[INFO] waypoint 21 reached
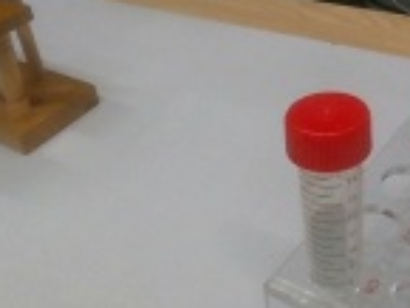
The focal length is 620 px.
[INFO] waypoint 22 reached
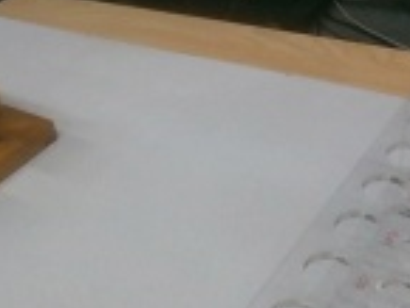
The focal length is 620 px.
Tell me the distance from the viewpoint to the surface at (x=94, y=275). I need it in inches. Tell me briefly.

12.2 inches or so.

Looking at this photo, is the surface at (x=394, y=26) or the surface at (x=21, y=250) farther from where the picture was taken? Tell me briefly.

Looks like the surface at (x=394, y=26).

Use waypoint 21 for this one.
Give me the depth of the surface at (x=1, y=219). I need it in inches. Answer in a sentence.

I'd say 13.2 inches.

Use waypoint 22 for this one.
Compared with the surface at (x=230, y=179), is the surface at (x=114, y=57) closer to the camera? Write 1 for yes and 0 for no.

0

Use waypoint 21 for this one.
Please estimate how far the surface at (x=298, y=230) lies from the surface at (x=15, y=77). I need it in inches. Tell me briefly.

~7.7 inches

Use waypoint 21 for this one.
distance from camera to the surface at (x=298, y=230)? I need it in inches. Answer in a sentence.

That's 11.8 inches.

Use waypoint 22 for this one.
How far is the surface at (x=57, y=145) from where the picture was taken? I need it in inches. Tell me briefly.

About 16.2 inches.

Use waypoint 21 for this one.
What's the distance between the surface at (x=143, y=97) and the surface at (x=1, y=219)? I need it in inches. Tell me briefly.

Roughly 5.2 inches in a straight line.

